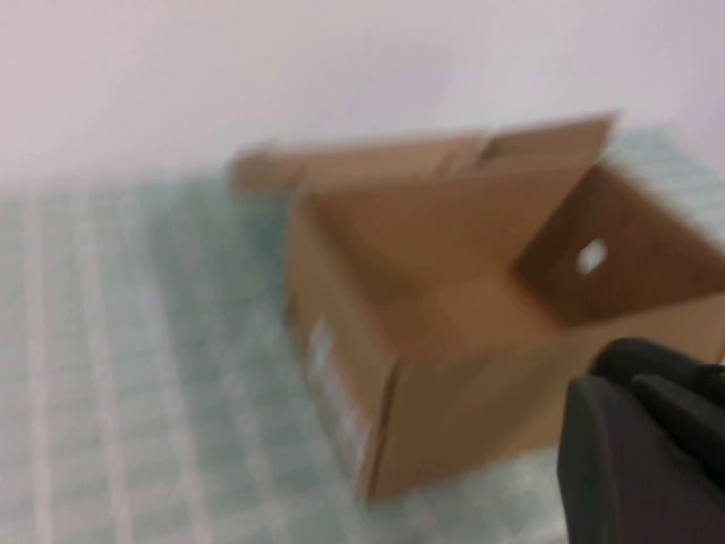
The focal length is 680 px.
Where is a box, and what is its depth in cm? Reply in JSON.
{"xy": [453, 384], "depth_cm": 42.9}
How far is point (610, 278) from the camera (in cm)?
65.7
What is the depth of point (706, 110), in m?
1.031
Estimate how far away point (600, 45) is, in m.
0.896
